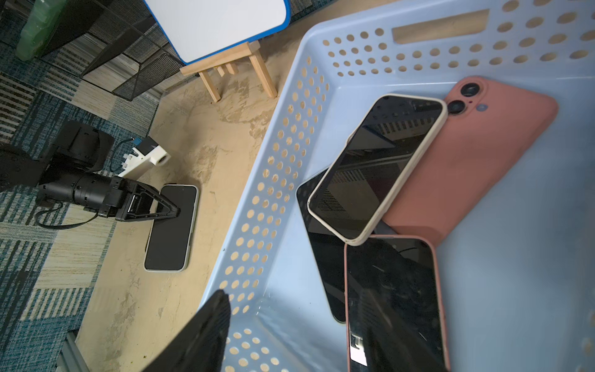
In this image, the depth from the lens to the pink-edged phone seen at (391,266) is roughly 18.7 cm.
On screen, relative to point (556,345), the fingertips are higher.
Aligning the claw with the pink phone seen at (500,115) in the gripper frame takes 17.4 cm right and 5.8 cm up.
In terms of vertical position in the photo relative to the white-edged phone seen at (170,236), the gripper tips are further down.
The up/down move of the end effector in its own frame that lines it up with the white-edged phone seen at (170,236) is 18.2 cm down.
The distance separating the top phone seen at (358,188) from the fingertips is 14.7 cm.
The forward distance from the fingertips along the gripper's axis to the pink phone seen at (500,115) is 12.2 cm.
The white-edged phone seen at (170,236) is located 40.2 cm from the end effector's fingertips.
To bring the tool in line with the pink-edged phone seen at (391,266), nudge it right.
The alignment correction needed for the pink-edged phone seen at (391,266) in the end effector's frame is 8.6 cm right and 5.7 cm down.
